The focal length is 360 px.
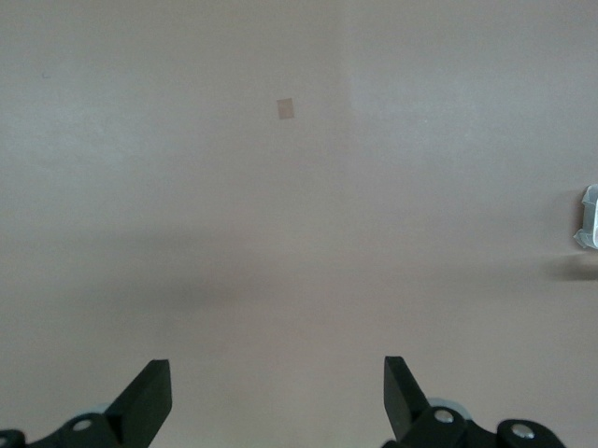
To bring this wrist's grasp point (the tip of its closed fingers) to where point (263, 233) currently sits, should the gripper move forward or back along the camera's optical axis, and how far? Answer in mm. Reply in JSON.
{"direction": "forward", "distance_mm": 419}

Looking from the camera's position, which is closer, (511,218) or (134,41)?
(134,41)

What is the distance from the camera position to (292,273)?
0.594 metres

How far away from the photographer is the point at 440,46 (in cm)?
53.4

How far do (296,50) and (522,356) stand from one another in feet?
2.058

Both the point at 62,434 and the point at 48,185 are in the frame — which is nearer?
the point at 62,434

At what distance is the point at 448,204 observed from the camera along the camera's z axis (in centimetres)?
57.5

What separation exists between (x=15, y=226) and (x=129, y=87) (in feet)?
0.968

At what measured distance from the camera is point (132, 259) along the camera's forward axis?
1.940 feet

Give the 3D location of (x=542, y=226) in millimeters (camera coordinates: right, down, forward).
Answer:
(389, -3, 581)

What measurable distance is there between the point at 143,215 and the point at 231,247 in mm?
150

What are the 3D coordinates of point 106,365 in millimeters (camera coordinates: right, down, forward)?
(-338, 238, 622)

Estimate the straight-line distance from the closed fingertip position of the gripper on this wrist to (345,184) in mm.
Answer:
433

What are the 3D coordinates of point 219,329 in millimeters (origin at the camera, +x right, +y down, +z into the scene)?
(-140, 173, 612)

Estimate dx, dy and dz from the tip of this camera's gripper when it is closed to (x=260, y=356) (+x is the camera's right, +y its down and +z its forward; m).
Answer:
(-0.061, 0.157, 0.455)

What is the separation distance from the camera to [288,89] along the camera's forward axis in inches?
21.46

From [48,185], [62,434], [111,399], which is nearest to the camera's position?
[62,434]

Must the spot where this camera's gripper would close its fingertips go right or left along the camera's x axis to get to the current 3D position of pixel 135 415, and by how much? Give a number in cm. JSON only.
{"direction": "left", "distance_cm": 4.5}

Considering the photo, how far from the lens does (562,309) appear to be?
1.984 ft

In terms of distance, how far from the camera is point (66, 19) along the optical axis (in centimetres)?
52.9

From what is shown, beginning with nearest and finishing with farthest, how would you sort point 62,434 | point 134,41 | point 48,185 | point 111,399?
point 62,434
point 134,41
point 48,185
point 111,399

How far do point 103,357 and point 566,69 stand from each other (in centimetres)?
87.5

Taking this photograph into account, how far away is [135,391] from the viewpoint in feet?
0.400

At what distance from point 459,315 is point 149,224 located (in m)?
0.534

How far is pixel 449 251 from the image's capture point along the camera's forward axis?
588mm

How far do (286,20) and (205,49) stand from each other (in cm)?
12.8
